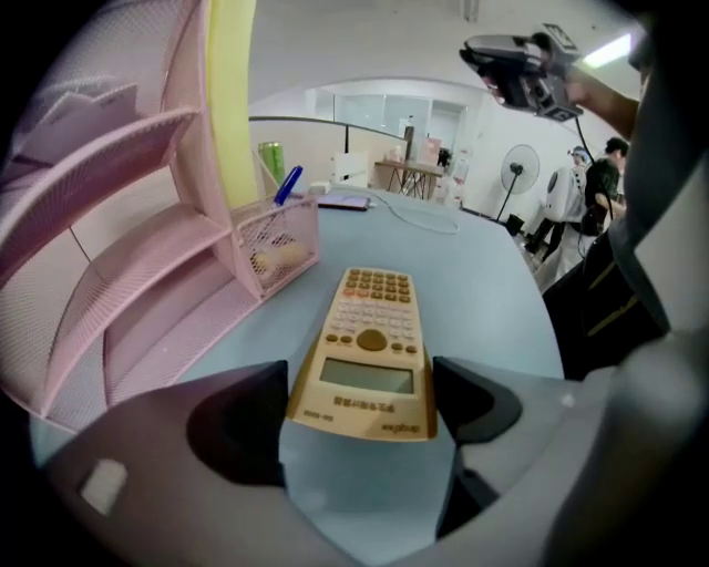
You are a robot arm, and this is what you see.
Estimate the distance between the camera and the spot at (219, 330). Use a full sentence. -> As far as I can tell, the spot at (219, 330) is 0.122 m from the camera.
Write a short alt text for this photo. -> A gripper's view of a gold calculator on a pale blue table beside a pink mesh desk organiser.
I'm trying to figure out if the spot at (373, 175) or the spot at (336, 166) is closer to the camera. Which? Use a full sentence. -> Depth-wise, of the spot at (373, 175) and the spot at (336, 166), the nearer is the spot at (336, 166).
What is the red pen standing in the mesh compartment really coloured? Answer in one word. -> Blue
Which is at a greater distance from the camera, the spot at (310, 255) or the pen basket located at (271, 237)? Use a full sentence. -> Between the spot at (310, 255) and the pen basket located at (271, 237), the more distant from the lens is the spot at (310, 255).
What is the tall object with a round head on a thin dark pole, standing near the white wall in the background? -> It is a standing fan.
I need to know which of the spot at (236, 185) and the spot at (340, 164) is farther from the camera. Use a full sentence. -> Comparing the spot at (236, 185) with the spot at (340, 164), the object at greater depth is the spot at (340, 164).
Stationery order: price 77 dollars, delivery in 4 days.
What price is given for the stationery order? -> The stationery order is priced at 77 dollars.
